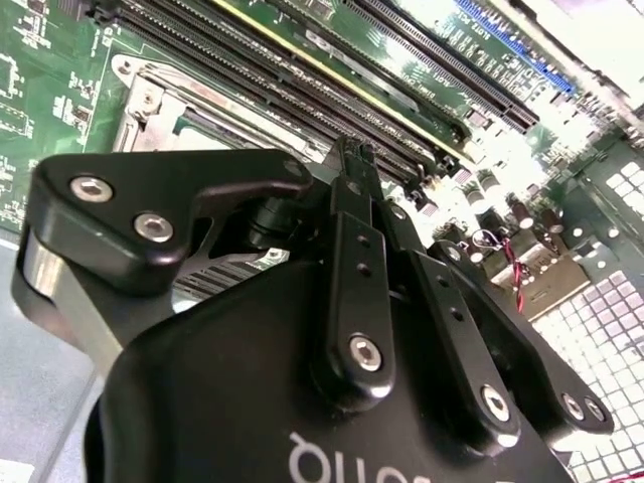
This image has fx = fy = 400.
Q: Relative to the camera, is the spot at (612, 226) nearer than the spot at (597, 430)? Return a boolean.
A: False
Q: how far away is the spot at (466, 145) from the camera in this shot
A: ~153 mm
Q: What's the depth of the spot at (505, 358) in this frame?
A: ~104 mm
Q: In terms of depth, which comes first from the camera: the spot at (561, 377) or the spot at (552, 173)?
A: The spot at (561, 377)
